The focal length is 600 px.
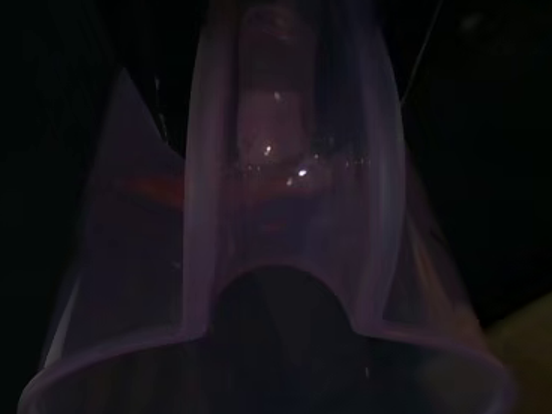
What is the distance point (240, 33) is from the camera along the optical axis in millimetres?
78

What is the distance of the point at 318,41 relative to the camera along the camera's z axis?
77 mm

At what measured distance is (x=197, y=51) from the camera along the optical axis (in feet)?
0.229

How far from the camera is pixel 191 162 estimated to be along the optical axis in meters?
0.072

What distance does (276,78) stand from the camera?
77 millimetres

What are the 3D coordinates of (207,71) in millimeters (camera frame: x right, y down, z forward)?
(-8, -16, 72)

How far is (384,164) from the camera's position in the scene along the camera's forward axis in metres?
0.076

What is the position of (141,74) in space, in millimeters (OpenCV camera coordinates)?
(-16, -15, 68)

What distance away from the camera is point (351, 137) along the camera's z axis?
0.076 metres

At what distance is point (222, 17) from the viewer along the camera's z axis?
7.7cm

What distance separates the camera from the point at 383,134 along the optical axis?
74mm

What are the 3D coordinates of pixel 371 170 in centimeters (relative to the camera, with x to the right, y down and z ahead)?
(1.2, -0.5, 7.6)
